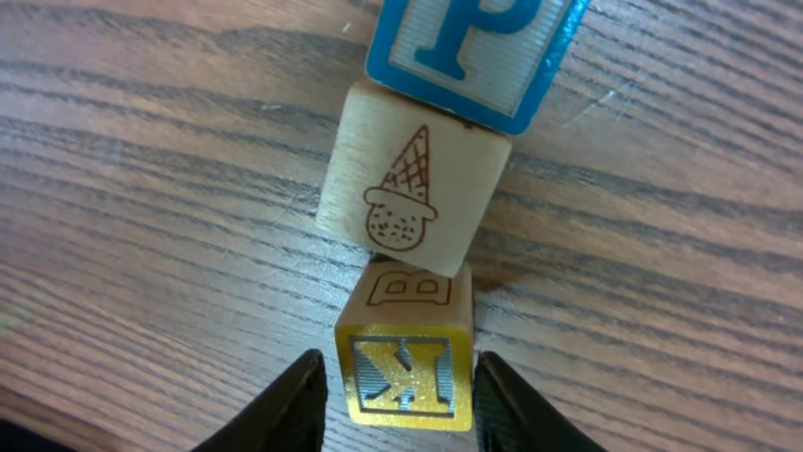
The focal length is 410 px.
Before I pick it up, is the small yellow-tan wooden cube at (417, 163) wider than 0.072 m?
nope

